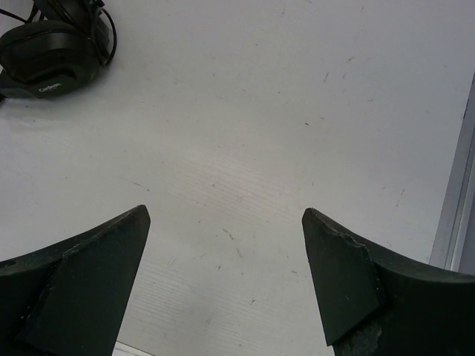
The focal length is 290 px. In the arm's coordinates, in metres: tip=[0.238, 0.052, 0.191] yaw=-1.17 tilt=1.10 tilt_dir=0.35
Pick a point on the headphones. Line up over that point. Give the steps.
Headphones: pixel (46, 55)
Spot straight below the gripper: (218, 231)
Offset right in the image ≈ -0.168 m
Offset up in the image ≈ 0.159 m
Image right, in the arm's axes = (cos(yaw), sin(yaw)) = (cos(-1.17), sin(-1.17)) = (0.390, -0.921)
Image up, in the arm's axes = (-sin(yaw), cos(yaw)) = (0.921, 0.390)
Move = offset right * image right + offset up * image up = -0.168 * (0.390, -0.921) + 0.159 * (0.921, 0.390) = (0.081, 0.217) m
Goal = tip + move = (0.238, 0.052) + (0.081, 0.217) = (0.319, 0.269) m
Length of the move = sqrt(0.081^2 + 0.217^2) = 0.232 m
Already lined up (within 0.02 m)? 0.232 >= 0.02, so no
